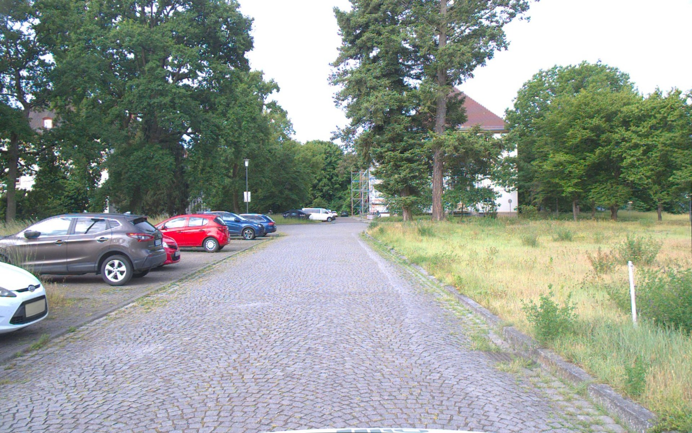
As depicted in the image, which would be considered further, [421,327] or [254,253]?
[254,253]

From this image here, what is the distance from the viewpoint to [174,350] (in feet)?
22.5

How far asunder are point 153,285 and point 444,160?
32.2 meters

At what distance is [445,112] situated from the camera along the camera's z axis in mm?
46992

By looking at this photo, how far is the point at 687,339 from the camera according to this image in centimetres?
547

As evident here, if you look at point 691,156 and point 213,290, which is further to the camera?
point 691,156

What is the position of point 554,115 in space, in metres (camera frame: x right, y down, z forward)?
(18.12, -8.28, 51.88)

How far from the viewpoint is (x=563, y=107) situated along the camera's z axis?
169 ft

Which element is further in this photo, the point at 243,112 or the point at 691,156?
the point at 243,112

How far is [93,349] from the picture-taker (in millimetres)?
7211

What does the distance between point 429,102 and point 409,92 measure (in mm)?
5428

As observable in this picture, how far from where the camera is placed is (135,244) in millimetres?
13330

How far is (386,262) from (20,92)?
35.4 metres

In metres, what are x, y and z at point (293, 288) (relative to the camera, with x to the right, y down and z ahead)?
(-1.21, 1.47, 12.01)

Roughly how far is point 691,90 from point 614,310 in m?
35.6

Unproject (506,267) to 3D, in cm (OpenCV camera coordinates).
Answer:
(383, 129, 1435)

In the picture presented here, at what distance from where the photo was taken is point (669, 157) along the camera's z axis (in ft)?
140

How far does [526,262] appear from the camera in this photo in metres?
16.4

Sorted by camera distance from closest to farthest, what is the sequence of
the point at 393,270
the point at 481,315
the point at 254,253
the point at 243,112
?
the point at 481,315 < the point at 393,270 < the point at 254,253 < the point at 243,112

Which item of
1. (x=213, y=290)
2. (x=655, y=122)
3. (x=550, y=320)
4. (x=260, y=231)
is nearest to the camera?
(x=550, y=320)

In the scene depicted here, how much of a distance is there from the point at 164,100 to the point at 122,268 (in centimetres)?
3941

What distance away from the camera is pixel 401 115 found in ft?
153

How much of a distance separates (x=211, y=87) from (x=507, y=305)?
5704cm
